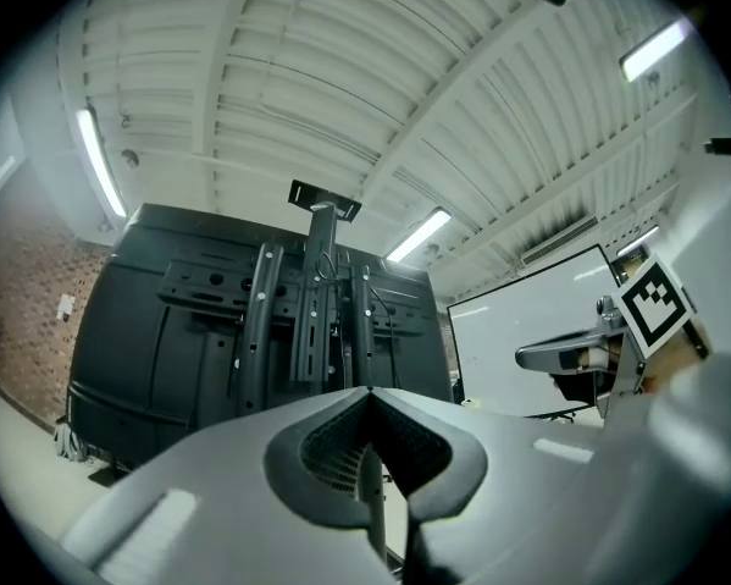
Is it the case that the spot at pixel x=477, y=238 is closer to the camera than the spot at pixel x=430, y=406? No.
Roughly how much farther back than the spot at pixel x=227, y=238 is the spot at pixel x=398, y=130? 2.5 feet.
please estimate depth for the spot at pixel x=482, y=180 5.2 feet.
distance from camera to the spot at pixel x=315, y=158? 4.6 feet.
